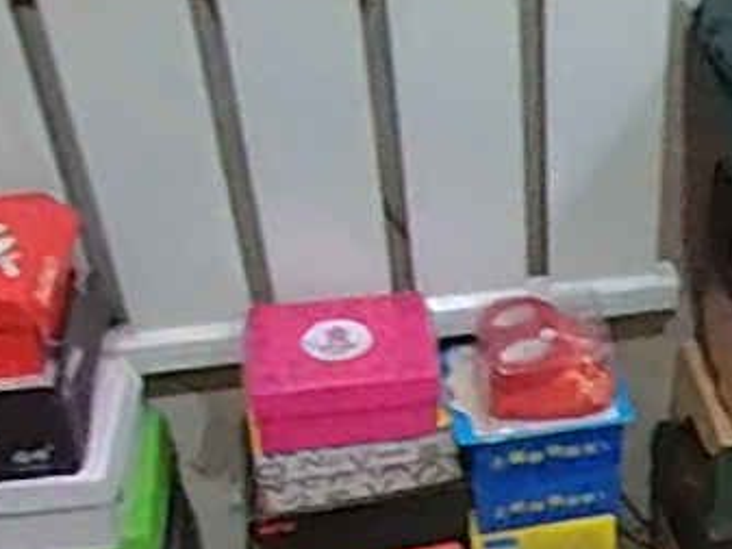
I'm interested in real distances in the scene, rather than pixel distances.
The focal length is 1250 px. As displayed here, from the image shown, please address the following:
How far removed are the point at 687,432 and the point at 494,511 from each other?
273 millimetres

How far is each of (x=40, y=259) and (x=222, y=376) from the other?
305 millimetres

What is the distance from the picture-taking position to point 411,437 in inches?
48.49

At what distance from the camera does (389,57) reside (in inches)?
47.07

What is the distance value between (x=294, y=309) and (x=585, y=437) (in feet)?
1.039

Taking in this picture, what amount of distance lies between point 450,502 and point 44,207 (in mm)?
478

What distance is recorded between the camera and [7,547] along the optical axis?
3.800 ft

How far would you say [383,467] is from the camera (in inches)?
49.12

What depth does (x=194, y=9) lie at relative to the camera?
1.159 metres

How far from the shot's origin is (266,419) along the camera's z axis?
1.207 m

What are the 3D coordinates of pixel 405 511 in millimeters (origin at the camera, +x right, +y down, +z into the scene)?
(41, 242, 1286)

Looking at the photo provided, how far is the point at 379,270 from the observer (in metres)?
1.311

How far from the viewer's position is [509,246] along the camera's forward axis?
1.301 metres

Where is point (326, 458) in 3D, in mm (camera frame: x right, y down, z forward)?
(-35, 179, 1232)

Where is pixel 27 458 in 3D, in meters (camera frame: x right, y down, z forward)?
(-0.275, 0.156, 1.118)

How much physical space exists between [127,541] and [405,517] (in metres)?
0.270

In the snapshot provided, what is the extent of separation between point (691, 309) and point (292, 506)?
1.689ft

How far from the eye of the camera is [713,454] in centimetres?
134.3
